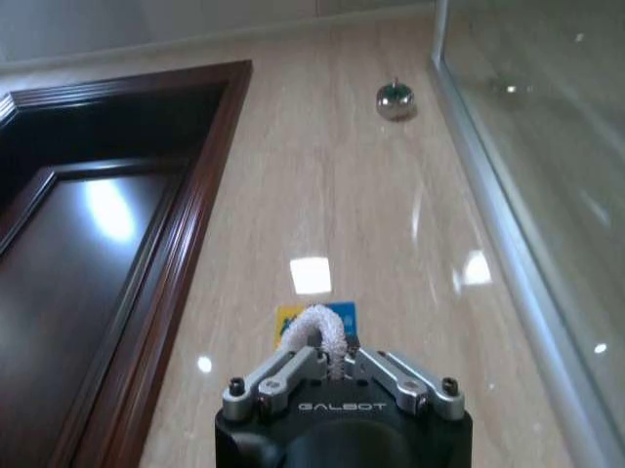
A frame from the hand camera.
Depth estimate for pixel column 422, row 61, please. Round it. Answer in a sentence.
Looking through the camera, pixel column 422, row 61 is about 0.84m away.
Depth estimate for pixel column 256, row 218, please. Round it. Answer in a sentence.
Looking through the camera, pixel column 256, row 218 is about 0.61m away.
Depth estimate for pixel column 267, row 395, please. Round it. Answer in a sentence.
Looking through the camera, pixel column 267, row 395 is about 0.13m away.
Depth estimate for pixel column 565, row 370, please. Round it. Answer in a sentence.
Looking through the camera, pixel column 565, row 370 is about 0.37m away.
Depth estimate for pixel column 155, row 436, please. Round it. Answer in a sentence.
Looking through the camera, pixel column 155, row 436 is about 0.41m away.
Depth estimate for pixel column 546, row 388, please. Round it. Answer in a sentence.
Looking through the camera, pixel column 546, row 388 is about 0.38m away.
